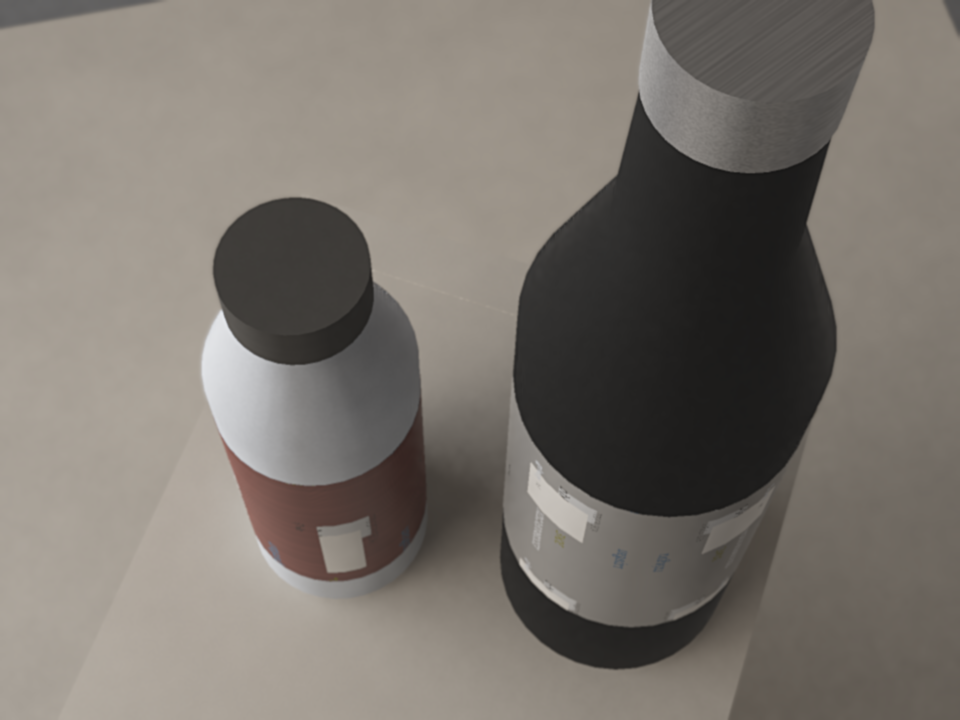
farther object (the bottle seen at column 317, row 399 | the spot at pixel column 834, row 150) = spot at pixel column 834, row 150
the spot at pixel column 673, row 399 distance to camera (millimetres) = 269
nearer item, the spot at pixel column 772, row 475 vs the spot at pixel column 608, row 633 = spot at pixel column 772, row 475
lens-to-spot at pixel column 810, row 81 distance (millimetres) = 206
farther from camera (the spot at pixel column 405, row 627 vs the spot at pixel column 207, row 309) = spot at pixel column 207, row 309
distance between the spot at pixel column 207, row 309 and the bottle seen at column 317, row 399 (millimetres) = 592
